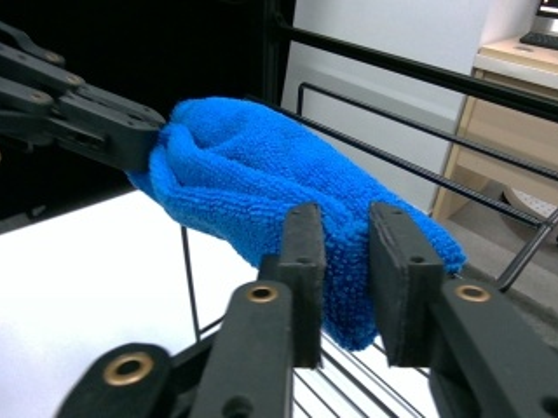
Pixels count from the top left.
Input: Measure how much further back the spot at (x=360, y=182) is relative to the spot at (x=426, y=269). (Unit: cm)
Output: The spot at (x=360, y=182) sits 6.5 cm further back.
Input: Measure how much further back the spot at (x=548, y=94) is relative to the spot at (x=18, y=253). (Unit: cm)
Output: The spot at (x=548, y=94) sits 54.0 cm further back.
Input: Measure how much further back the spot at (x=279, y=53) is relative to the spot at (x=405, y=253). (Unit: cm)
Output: The spot at (x=279, y=53) sits 140.5 cm further back.
